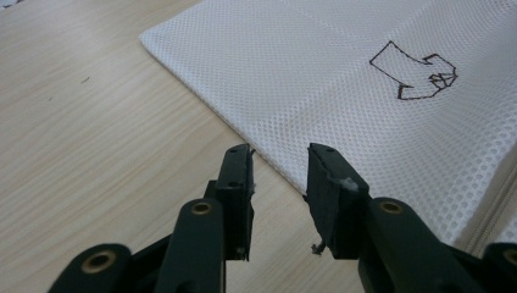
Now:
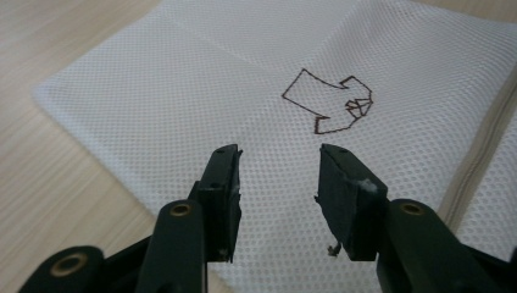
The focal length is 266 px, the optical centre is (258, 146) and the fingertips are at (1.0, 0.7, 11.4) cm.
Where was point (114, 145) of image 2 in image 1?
[214, 88]
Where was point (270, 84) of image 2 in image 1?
[358, 51]
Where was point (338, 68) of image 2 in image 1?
[423, 45]
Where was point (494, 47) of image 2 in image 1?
out of view
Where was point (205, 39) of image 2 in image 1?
[295, 7]
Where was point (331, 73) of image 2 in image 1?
[415, 49]
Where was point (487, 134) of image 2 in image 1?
out of view
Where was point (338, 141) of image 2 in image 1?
[422, 106]
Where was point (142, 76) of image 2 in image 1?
[237, 33]
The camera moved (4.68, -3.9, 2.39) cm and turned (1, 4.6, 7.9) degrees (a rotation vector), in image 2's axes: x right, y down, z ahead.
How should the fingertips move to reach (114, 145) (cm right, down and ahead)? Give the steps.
Match in image 1: (214, 88)
Lens distortion: small
With the camera's turn undone = (214, 88) rotated by (-1, -4.6, -7.9) degrees = (185, 100)
Parallax in x = 185 - 114 = 71 px
Pixels from centre = 185 - 258 = -73 px
Depth = (focal length * move right - pixels from centre * move ahead) / parallax = (266 * 4.68 - (-73) * 2.39) / 71 = (1244.88 - (-174.47)) / 71 = 1419.35 / 71 = 20.0 cm
Right of the camera = (x - centre x) * depth / focal length = (114 - 258) * 20.0 / 266 = -10.8 cm
Down from the camera = (y - centre y) * depth / focal length = (145 - 146) * 20.0 / 266 = -0.1 cm
Offset = (right, down, depth) - fingertips = (-10.8, -0.1, 20.0) - (1.0, 0.7, 11.4) = (-11.8, -0.8, 8.6) cm
Between the fingers? no
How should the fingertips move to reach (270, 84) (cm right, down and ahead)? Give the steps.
Match in image 1: (358, 51)
Lens distortion: small
With the camera's turn undone = (358, 51) rotated by (-1, -4.6, -7.9) degrees = (321, 47)
Parallax in x = 321 - 270 = 51 px
Pixels from centre = 321 - 258 = 63 px
Depth = (focal length * move right - pixels from centre * move ahead) / parallax = (266 * 4.68 - 63 * 2.39) / 51 = (1244.88 - 150.57) / 51 = 1094.31 / 51 = 21.5 cm
Right of the camera = (x - centre x) * depth / focal length = (270 - 258) * 21.5 / 266 = 1.0 cm
Down from the camera = (y - centre y) * depth / focal length = (84 - 146) * 21.5 / 266 = -5.0 cm
Offset = (right, down, depth) - fingertips = (1.0, -5.0, 21.5) - (1.0, 0.7, 11.4) = (0.0, -5.7, 10.1) cm
Between the fingers? no
